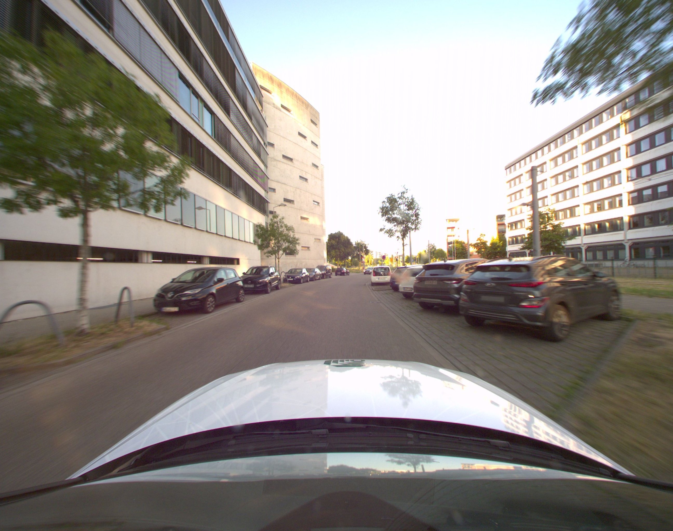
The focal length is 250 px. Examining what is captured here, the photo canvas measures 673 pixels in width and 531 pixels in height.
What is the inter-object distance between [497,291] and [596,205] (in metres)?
49.4

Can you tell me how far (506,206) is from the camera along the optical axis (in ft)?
192

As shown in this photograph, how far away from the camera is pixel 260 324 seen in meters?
6.90

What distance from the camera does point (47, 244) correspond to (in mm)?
8335

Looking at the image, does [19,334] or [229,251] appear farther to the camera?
[229,251]

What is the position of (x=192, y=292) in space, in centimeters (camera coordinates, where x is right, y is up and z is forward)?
(-472, -88, 801)

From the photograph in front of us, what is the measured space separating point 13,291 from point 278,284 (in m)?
11.1

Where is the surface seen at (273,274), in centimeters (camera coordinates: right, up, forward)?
(-420, -64, 1559)

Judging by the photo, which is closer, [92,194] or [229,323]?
[92,194]

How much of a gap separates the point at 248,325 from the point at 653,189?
161 feet

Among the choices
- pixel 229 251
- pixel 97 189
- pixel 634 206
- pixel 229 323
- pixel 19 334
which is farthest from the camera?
pixel 634 206

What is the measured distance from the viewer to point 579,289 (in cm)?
513

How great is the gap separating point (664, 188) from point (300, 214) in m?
48.3

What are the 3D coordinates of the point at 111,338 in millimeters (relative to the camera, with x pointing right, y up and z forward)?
(-4657, -1493, 5105)

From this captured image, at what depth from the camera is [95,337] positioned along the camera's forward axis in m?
5.05

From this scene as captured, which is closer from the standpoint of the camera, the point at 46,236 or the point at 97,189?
the point at 97,189

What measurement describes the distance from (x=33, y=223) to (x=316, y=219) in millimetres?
35762

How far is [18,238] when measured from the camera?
24.3ft

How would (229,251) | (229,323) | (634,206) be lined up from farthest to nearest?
(634,206)
(229,251)
(229,323)

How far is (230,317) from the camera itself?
7.83 meters

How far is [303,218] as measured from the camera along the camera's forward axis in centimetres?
3998

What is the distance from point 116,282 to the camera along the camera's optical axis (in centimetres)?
1056

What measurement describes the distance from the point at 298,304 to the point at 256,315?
9.08 feet
